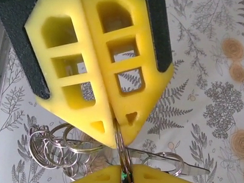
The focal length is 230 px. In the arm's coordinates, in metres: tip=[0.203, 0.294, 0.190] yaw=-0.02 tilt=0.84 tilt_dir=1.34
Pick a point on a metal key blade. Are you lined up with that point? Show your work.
Metal key blade: at (188, 167)
Where the gripper would land if lowered vertically: (88, 179)
Offset right in the picture ≈ 0.120 m
Offset up in the picture ≈ 0.011 m
Picture right, in the arm's axes = (cos(yaw), sin(yaw)) = (cos(-0.02), sin(-0.02)) = (1.000, -0.020)
Picture up, in the arm's axes = (-sin(yaw), cos(yaw)) = (0.020, 1.000)
Move = offset right * picture right + offset up * picture up = 0.120 * (1.000, -0.020) + 0.011 * (0.020, 1.000) = (0.120, 0.009) m
Target = tip + move = (0.203, 0.294) + (0.120, 0.009) = (0.323, 0.303) m
Length of the move = sqrt(0.120^2 + 0.009^2) = 0.120 m
Lined up (within 0.02 m)? 0.120 >= 0.02, so no
